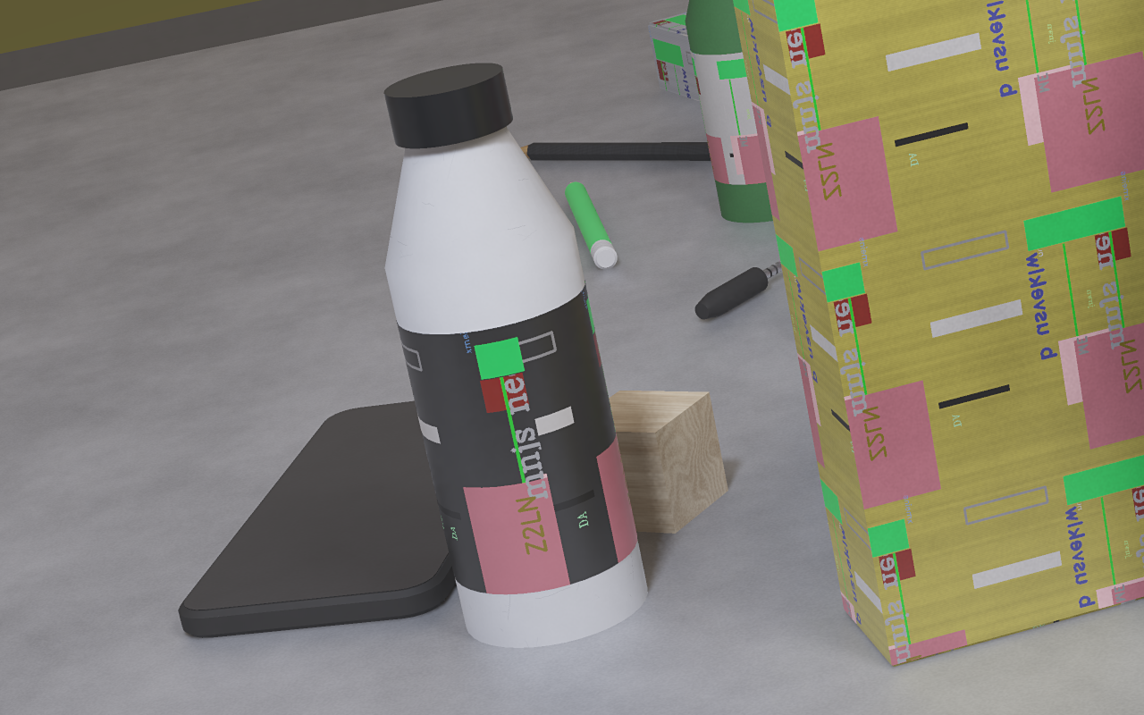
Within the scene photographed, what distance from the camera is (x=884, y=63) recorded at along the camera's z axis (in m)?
0.63

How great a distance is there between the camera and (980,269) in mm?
651

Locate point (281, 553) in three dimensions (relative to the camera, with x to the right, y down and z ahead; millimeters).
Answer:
(-82, 55, 804)

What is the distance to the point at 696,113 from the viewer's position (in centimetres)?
124.5

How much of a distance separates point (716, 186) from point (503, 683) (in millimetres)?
399

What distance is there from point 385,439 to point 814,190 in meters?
0.27

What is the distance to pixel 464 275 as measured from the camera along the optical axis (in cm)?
69.6

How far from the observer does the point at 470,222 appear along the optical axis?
2.287 feet

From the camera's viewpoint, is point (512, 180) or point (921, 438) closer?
point (921, 438)

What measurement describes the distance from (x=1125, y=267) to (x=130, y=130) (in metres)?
0.87

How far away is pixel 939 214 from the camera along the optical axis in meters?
0.65

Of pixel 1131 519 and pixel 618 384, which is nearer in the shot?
pixel 1131 519

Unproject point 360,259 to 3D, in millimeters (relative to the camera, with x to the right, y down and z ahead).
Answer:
(-83, -38, 1122)

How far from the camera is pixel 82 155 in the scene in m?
1.42

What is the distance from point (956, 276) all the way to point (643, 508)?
162 mm

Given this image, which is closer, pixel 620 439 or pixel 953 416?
pixel 953 416

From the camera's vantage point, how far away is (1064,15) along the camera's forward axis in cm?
63.9

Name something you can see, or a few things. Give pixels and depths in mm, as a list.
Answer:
- phone [334, 536]: 808 mm
- bottle [506, 372]: 704 mm
